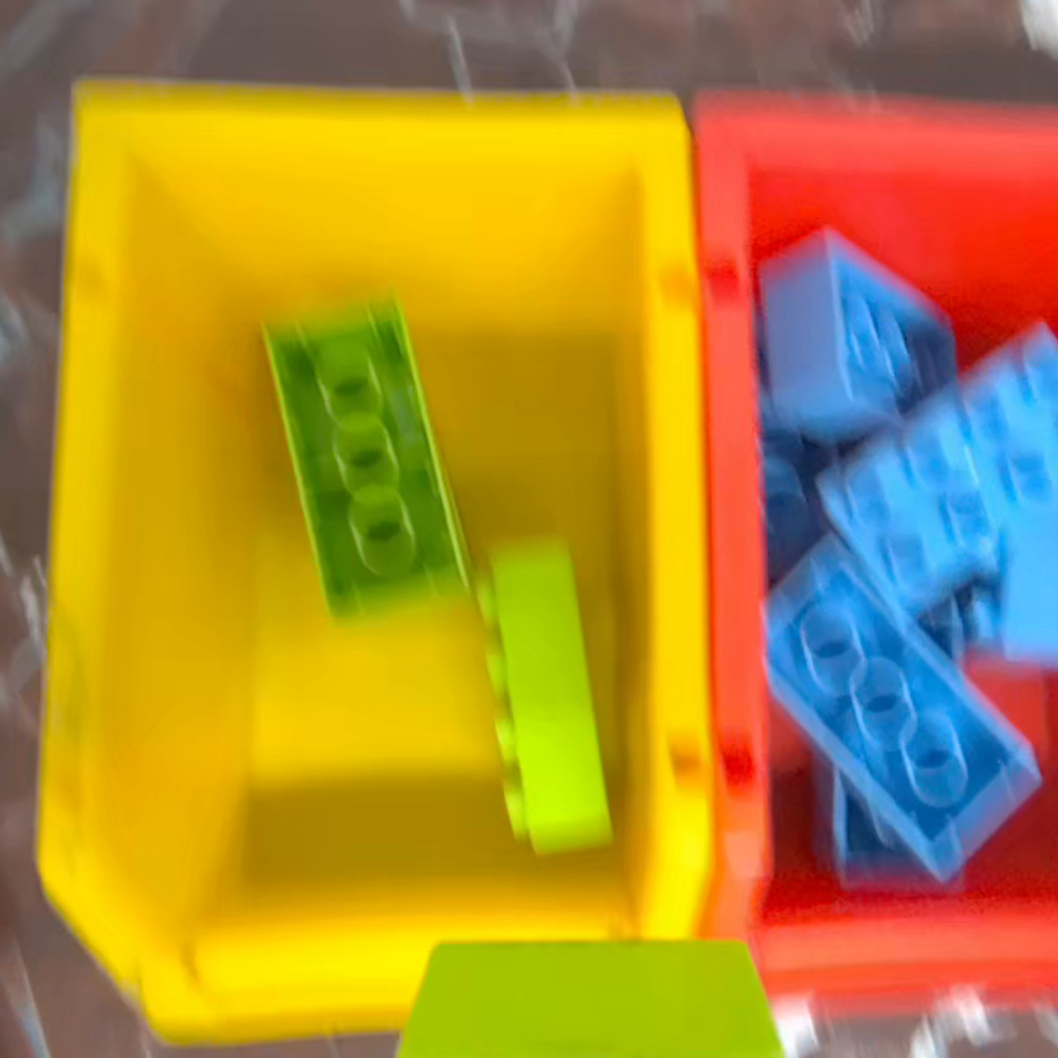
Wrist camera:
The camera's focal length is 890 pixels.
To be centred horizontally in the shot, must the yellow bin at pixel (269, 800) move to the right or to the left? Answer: Right
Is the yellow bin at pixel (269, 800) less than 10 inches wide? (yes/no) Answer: Yes
